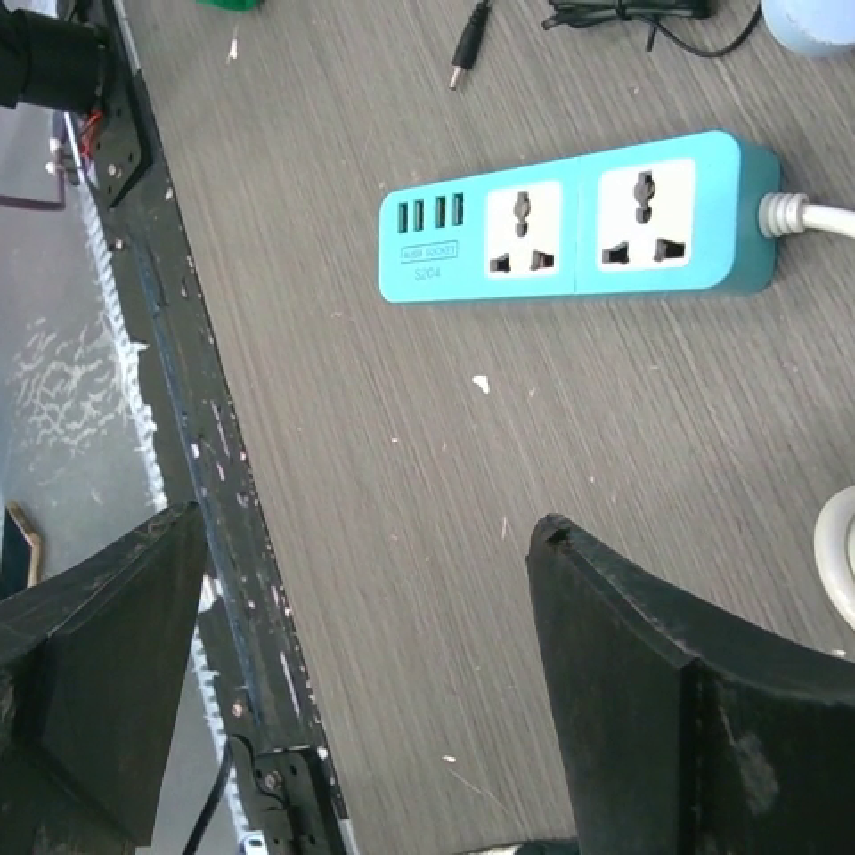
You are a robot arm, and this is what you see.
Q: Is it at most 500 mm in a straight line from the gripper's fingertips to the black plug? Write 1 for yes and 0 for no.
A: 1
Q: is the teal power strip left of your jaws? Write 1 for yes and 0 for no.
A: 0
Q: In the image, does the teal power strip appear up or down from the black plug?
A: down
